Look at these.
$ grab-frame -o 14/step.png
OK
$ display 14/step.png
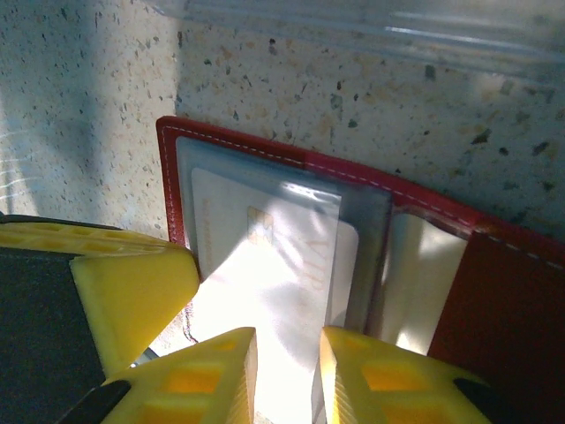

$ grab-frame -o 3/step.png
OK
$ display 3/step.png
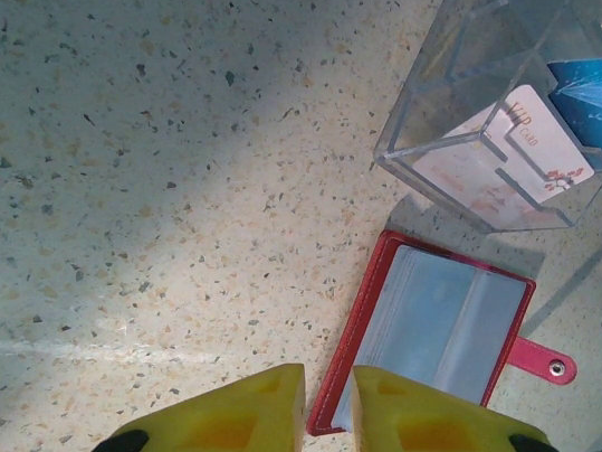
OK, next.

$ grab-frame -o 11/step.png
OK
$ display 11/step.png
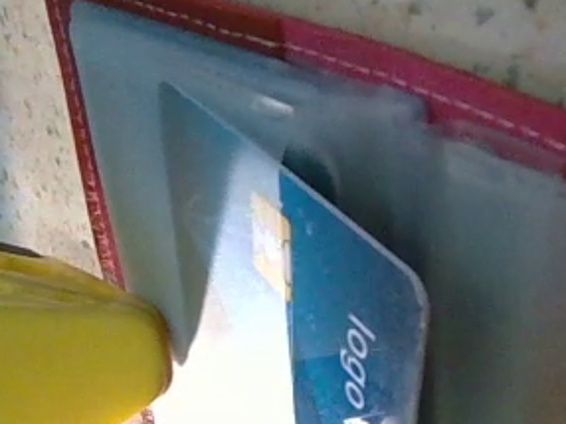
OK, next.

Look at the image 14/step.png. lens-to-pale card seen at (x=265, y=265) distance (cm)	9.7
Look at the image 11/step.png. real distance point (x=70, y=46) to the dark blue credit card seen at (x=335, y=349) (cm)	7.1
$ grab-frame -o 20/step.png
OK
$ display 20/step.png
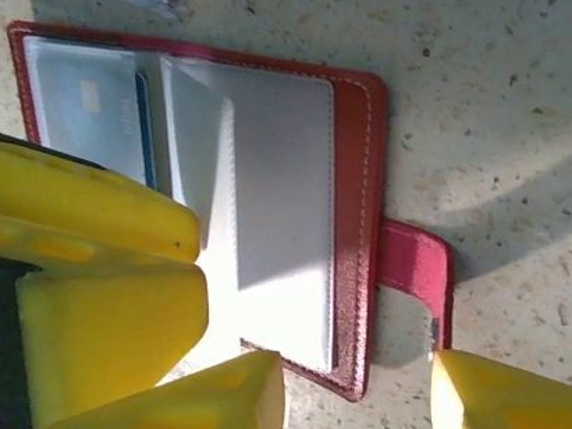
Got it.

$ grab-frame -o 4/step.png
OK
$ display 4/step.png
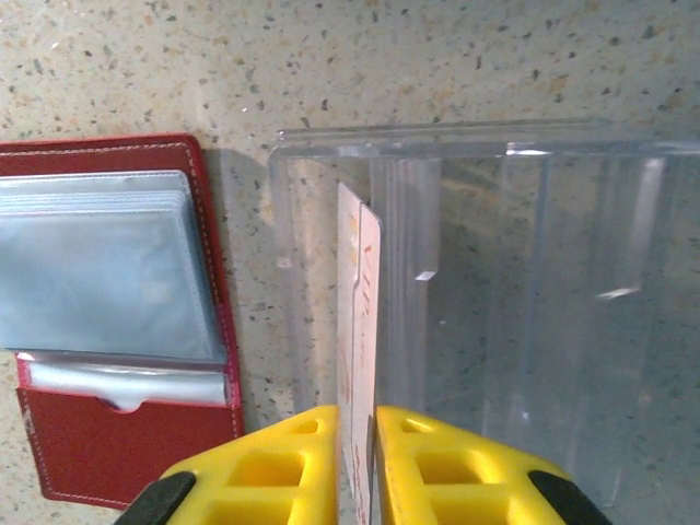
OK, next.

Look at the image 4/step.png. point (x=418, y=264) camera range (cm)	13.4
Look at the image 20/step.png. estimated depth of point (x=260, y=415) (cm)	7.6
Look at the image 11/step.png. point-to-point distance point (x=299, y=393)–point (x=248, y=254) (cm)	2.1
